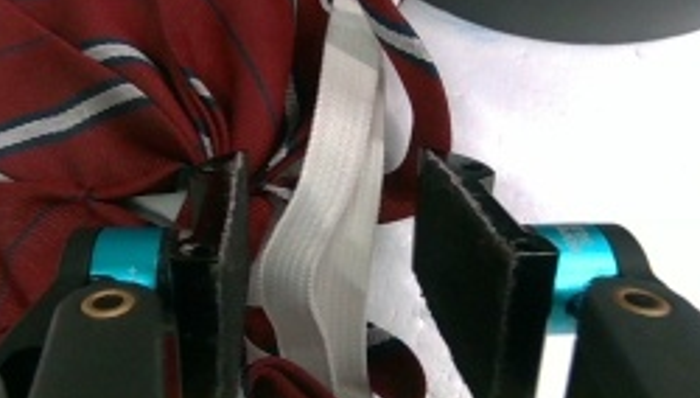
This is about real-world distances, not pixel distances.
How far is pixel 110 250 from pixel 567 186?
9.6 centimetres

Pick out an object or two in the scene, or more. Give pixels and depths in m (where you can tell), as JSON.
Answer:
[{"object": "maroon striped bow tie", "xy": [26, 110]}, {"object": "white elastic strap", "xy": [337, 191], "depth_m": 0.108}]

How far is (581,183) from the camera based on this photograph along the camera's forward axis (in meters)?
0.13

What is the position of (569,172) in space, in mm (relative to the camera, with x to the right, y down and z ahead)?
(45, -6, 133)

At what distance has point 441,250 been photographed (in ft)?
0.30

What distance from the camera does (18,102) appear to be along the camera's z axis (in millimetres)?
114

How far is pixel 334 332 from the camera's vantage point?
103 millimetres

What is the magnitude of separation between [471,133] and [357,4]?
0.04 m

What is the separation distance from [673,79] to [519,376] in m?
0.09

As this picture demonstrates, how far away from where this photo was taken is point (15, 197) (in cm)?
11.2

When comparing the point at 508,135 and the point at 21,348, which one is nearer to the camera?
the point at 21,348

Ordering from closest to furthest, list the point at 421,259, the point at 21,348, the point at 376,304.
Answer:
the point at 21,348 → the point at 421,259 → the point at 376,304

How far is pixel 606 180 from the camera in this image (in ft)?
0.44

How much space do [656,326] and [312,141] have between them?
2.41 inches

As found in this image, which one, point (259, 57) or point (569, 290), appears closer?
point (569, 290)

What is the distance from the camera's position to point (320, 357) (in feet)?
0.33

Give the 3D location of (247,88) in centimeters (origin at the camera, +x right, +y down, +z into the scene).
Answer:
(-1.8, -2.0, 10.7)

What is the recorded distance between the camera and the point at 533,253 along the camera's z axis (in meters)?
0.07
